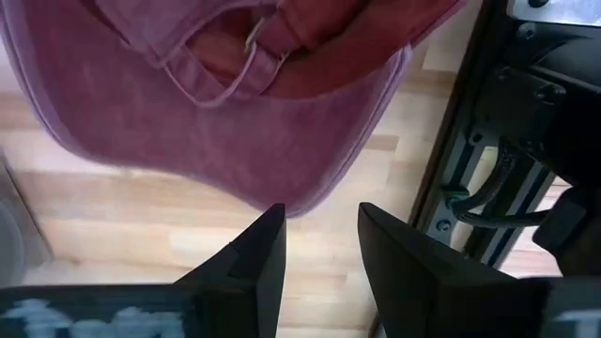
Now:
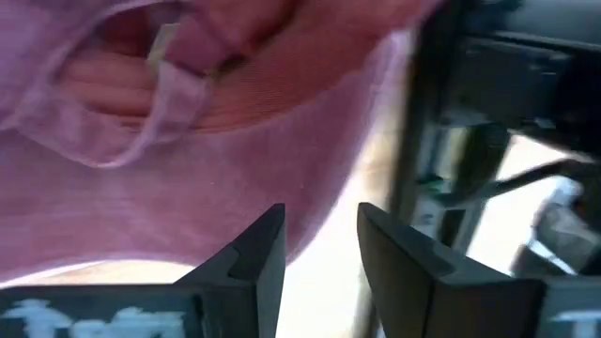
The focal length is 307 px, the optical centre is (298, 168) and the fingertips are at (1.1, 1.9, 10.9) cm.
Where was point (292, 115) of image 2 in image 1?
[330, 97]
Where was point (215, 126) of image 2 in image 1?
[278, 95]
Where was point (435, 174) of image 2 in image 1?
[462, 185]
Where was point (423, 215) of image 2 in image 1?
[439, 220]
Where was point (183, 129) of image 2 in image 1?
[257, 93]
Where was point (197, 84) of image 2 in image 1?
[274, 65]
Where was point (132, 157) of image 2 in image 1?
[219, 103]
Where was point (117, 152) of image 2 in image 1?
[211, 98]
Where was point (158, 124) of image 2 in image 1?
[239, 84]
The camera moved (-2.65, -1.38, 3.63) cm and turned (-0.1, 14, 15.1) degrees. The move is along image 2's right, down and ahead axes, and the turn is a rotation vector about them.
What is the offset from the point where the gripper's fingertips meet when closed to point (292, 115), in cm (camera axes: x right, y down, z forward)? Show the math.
Same point in image 1: (330, 97)
Lens distortion: small
Without the rotation = (330, 97) rotated by (0.1, -14, -15.1) degrees = (235, 100)
Shift in x = 235 - 292 = -57 px
Pixels from centre = 235 - 298 = -63 px
Depth = (focal length * move right - pixels from centre * move ahead) / shift = (307 * (-2.65) - (-63) * 3.63) / (-57) = (-813.55 - (-228.69)) / (-57) = -584.86 / (-57) = 10.3 cm
Right of the camera = (x - centre x) * depth / focal length = (292 - 298) * 10.3 / 307 = -0.2 cm
Down from the camera = (y - centre y) * depth / focal length = (115 - 168) * 10.3 / 307 = -1.8 cm
Offset = (right, down, depth) - fingertips = (-0.2, -1.8, 10.3) - (1.1, 1.9, 10.9) = (-1.3, -3.7, -0.6) cm
Is that point where the fingertips would close? no
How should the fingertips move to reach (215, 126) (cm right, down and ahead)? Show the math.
Same point in image 1: (278, 95)
Lens distortion: small
Without the rotation = (278, 95) rotated by (0.1, -14, -15.1) degrees = (181, 109)
Shift in x = 181 - 215 = -34 px
Pixels from centre = 181 - 298 = -117 px
Depth = (focal length * move right - pixels from centre * move ahead) / shift = (307 * (-2.65) - (-117) * 3.63) / (-34) = (-813.55 - (-424.71)) / (-34) = -388.84 / (-34) = 11.4 cm
Right of the camera = (x - centre x) * depth / focal length = (215 - 298) * 11.4 / 307 = -3.1 cm
Down from the camera = (y - centre y) * depth / focal length = (126 - 168) * 11.4 / 307 = -1.6 cm
Offset = (right, down, depth) - fingertips = (-3.1, -1.6, 11.4) - (1.1, 1.9, 10.9) = (-4.2, -3.5, 0.5) cm
Is that point where the fingertips would close? no
